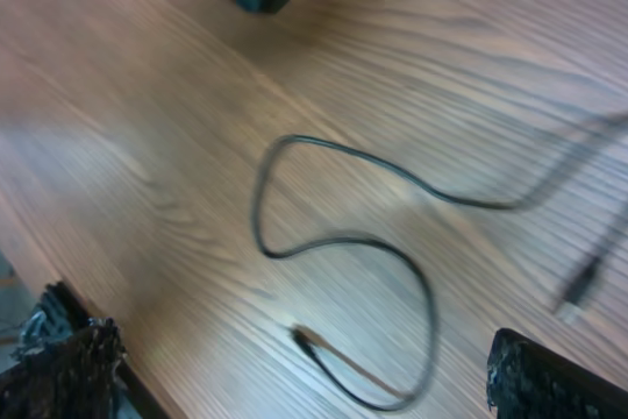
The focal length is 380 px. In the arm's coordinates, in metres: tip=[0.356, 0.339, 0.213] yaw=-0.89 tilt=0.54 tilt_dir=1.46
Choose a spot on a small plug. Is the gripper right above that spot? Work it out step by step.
Small plug: pixel (583, 283)
Where the gripper would land: (419, 239)
Offset right in the image ≈ 0.108 m
Offset up in the image ≈ -0.023 m
Image right, in the arm's axes = (cos(yaw), sin(yaw)) = (cos(-0.89), sin(-0.89)) = (0.629, -0.777)
Image up, in the arm's axes = (-sin(yaw), cos(yaw)) = (0.777, 0.629)
Move = offset right × image right + offset up × image up = 0.108 × (0.629, -0.777) + (-0.023) × (0.777, 0.629) = (0.050, -0.098) m
Target = tip + move = (0.356, 0.339) + (0.050, -0.098) = (0.406, 0.241) m
Length of the move = √(0.050² + (-0.098)²) = 0.110 m
Lined up (within 0.02 m)? 0.110 ≥ 0.02, so no
